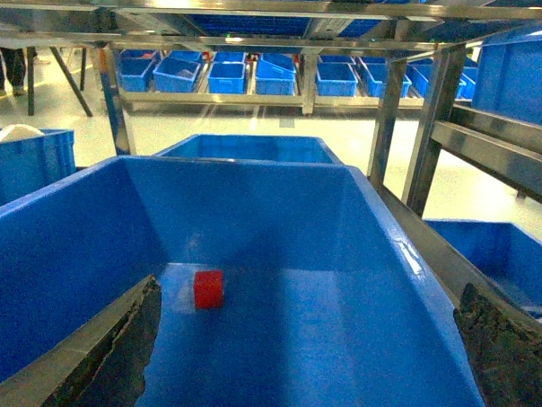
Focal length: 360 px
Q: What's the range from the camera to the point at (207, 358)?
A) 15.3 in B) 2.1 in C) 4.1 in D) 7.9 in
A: A
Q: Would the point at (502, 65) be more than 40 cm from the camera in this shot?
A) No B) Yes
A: B
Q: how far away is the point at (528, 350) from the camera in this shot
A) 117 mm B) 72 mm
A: B
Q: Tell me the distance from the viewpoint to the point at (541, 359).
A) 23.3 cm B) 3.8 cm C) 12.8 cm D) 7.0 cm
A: D
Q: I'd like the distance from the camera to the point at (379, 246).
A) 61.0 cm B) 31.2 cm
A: B
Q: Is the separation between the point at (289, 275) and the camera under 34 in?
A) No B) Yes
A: B
